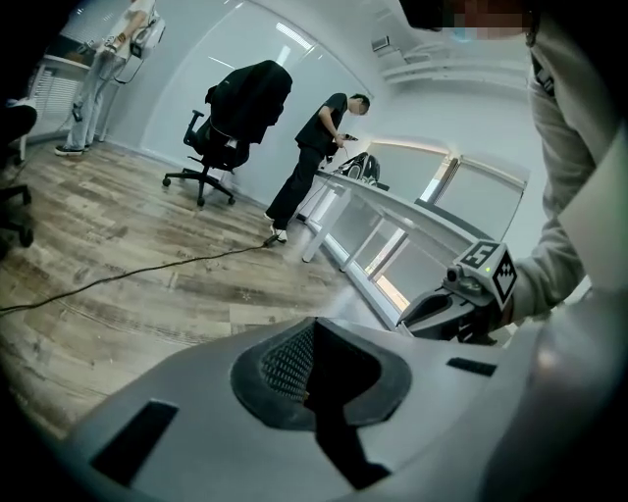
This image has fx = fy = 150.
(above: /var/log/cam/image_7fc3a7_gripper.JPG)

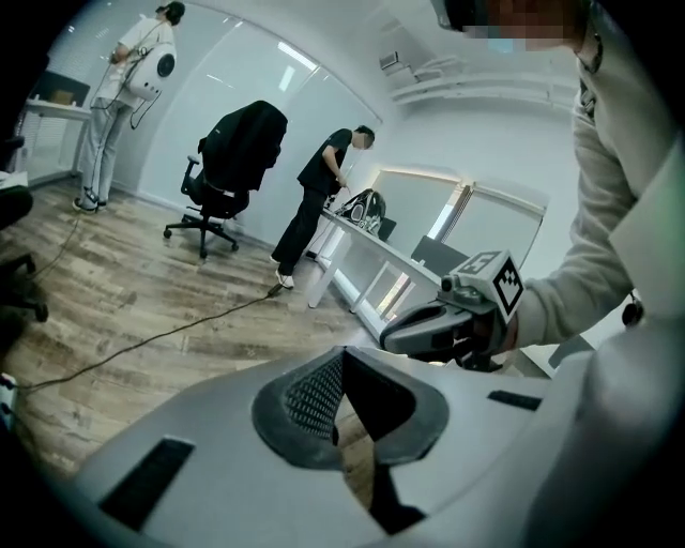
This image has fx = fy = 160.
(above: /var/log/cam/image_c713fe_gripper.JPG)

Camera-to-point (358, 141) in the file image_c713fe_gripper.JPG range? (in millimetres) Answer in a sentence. The camera depth at point (358, 141) in the file image_c713fe_gripper.JPG is 1380 mm.
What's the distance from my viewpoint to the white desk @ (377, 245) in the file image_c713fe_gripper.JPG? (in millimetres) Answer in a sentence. From where the picture was taken, the white desk @ (377, 245) in the file image_c713fe_gripper.JPG is about 896 mm away.
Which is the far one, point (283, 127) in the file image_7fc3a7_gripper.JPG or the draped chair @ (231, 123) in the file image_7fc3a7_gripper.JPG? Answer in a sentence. Of point (283, 127) in the file image_7fc3a7_gripper.JPG and the draped chair @ (231, 123) in the file image_7fc3a7_gripper.JPG, the one farther from the camera is point (283, 127) in the file image_7fc3a7_gripper.JPG.
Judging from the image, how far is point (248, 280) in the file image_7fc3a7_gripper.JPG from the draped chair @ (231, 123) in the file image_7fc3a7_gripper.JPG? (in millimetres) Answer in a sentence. The direct distance between point (248, 280) in the file image_7fc3a7_gripper.JPG and the draped chair @ (231, 123) in the file image_7fc3a7_gripper.JPG works out to 939 mm.
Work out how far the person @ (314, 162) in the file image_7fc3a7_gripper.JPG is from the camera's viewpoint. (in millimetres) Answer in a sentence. From where the picture was taken, the person @ (314, 162) in the file image_7fc3a7_gripper.JPG is about 1285 mm away.
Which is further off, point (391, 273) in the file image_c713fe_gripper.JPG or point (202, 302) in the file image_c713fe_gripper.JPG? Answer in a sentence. Of the pair point (391, 273) in the file image_c713fe_gripper.JPG and point (202, 302) in the file image_c713fe_gripper.JPG, the one farther out is point (391, 273) in the file image_c713fe_gripper.JPG.
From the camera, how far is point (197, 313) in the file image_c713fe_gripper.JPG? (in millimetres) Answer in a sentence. The distance from the camera to point (197, 313) in the file image_c713fe_gripper.JPG is 655 mm.
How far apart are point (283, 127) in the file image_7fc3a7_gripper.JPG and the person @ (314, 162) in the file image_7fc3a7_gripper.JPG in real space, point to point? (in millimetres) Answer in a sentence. distance from point (283, 127) in the file image_7fc3a7_gripper.JPG to the person @ (314, 162) in the file image_7fc3a7_gripper.JPG is roughly 834 mm
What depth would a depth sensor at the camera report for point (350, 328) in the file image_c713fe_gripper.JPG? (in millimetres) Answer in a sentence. The camera is separated from point (350, 328) in the file image_c713fe_gripper.JPG by 1363 mm.
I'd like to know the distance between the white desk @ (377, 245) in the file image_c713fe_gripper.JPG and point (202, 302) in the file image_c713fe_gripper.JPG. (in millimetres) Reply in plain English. Straight-line distance, the white desk @ (377, 245) in the file image_c713fe_gripper.JPG to point (202, 302) in the file image_c713fe_gripper.JPG: 1039 mm.
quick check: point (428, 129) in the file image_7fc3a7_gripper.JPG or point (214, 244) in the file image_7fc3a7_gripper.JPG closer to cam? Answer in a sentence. Looking at point (428, 129) in the file image_7fc3a7_gripper.JPG and point (214, 244) in the file image_7fc3a7_gripper.JPG, the camera sits closer to point (214, 244) in the file image_7fc3a7_gripper.JPG.
